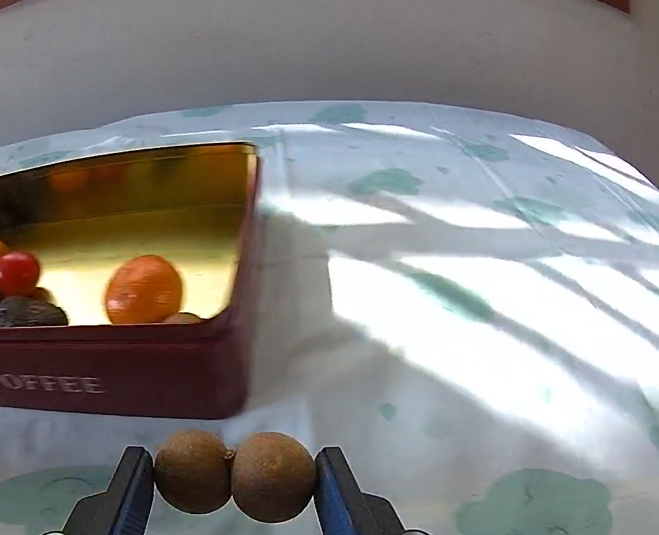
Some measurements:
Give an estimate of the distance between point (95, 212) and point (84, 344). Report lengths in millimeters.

~194 millimeters

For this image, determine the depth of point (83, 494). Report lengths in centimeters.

~13.0 centimeters

